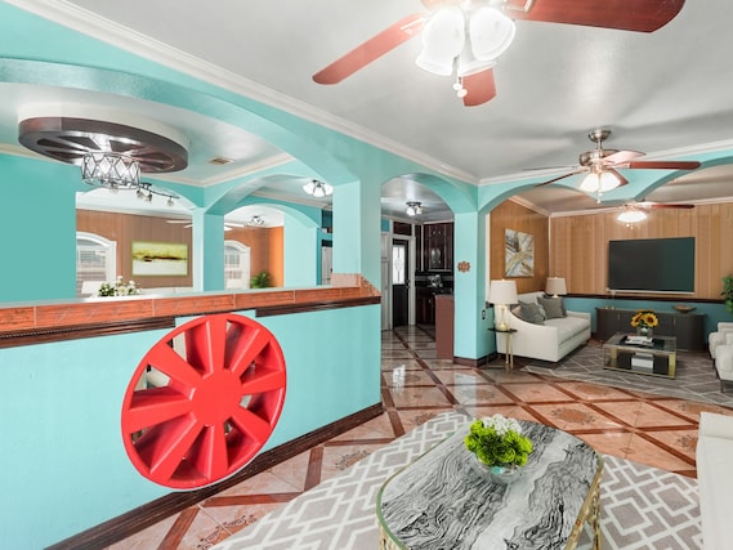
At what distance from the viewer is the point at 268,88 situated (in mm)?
2440

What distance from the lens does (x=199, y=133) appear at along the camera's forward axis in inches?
128

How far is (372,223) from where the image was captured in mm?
3326

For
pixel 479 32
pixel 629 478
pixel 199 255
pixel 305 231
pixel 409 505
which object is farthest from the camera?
pixel 305 231

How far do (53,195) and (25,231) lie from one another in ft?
1.44

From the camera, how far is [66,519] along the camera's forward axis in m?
1.78

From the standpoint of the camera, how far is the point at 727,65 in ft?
6.70

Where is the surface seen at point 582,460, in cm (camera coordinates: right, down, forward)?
(106, 90, 176)

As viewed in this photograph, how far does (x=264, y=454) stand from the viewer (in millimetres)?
2528

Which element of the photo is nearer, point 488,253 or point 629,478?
point 629,478

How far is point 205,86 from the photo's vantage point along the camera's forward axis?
2185 millimetres

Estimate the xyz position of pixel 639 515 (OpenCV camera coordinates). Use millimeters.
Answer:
(1507, 1327, 1976)

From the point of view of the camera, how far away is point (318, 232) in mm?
6608

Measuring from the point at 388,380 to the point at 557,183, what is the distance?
10.5 feet

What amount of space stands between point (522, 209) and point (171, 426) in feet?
20.0

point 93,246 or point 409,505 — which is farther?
point 93,246

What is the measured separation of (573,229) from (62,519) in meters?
8.37

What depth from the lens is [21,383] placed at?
167 centimetres

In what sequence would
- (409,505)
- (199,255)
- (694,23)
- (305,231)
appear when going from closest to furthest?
(409,505) → (694,23) → (199,255) → (305,231)

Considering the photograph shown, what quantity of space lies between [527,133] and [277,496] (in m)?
3.36

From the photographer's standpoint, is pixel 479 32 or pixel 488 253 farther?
pixel 488 253

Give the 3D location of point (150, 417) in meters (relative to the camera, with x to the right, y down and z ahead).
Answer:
(-1.17, 0.78, 2.04)

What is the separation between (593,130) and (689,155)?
4.07 ft
